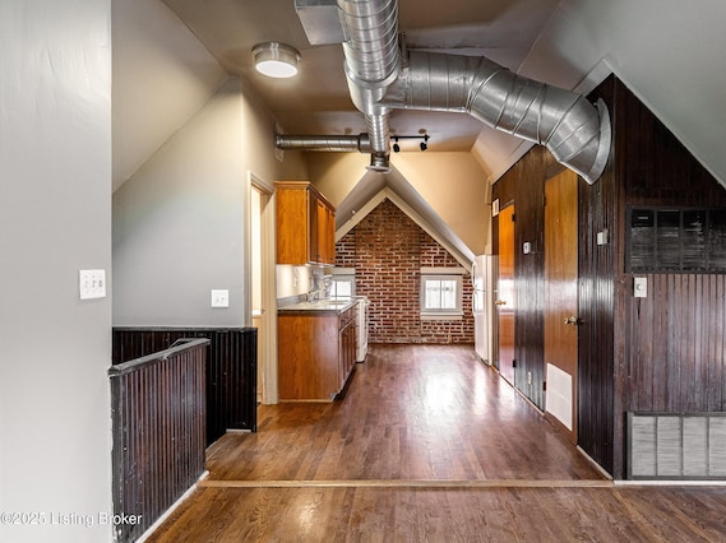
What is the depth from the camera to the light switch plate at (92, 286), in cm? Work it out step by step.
Edge pixels: (92, 269), (92, 299)
Real size across the view ≈ 12.0 cm
Apparent size = 299 - 269 = 30 px
Focal length ≈ 440 px
Depth = focal length * real size / apparent size = 440 * 12.0 / 30 = 176.0 cm
